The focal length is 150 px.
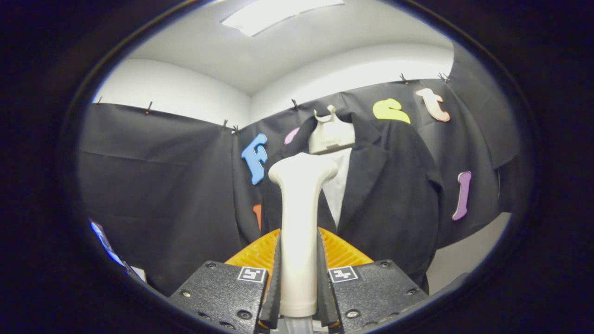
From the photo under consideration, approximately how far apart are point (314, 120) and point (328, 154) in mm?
135

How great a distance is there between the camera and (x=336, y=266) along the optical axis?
77 millimetres

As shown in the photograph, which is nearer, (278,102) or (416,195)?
(416,195)

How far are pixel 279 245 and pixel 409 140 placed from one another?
32.5cm

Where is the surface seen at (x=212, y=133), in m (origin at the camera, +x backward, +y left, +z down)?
(-0.907, 0.637, -0.288)

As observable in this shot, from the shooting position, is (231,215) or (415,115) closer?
(415,115)

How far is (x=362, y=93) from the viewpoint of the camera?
0.783 m

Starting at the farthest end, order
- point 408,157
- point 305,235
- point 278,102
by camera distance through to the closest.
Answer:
1. point 278,102
2. point 408,157
3. point 305,235

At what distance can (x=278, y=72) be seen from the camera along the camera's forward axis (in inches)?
61.46

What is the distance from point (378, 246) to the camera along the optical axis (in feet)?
0.701

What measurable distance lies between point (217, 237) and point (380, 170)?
95.1cm

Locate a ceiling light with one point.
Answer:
[278, 14]

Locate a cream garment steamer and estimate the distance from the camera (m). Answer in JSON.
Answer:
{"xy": [300, 204], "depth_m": 0.134}

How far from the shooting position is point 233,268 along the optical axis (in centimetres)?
6.0

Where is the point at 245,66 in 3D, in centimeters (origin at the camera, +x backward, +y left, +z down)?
(-134.2, 71.0, -148.8)

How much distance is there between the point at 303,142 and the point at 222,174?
78.8 centimetres

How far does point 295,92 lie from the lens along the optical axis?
1404 mm

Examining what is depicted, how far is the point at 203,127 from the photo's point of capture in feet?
2.766

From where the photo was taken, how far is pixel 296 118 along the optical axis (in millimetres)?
967

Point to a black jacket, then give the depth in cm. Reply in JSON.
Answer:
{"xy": [390, 185], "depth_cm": 24.4}

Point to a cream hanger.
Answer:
[330, 134]
